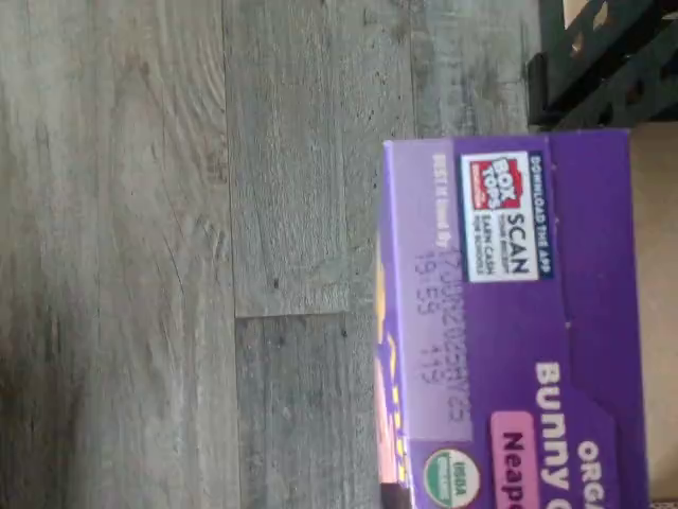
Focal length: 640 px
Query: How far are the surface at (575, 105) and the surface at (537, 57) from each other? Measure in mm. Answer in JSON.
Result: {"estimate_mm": 63}
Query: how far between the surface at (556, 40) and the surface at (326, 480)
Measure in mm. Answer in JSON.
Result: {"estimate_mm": 347}
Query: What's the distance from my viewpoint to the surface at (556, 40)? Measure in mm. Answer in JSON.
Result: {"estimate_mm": 441}
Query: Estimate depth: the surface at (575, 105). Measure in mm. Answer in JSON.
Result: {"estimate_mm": 419}
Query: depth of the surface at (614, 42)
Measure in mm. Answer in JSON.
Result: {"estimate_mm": 336}
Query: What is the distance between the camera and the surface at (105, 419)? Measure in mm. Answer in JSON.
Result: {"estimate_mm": 460}
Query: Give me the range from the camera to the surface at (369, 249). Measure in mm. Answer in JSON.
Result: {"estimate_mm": 472}
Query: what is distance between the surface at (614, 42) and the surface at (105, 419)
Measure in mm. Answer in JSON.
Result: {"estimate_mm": 406}
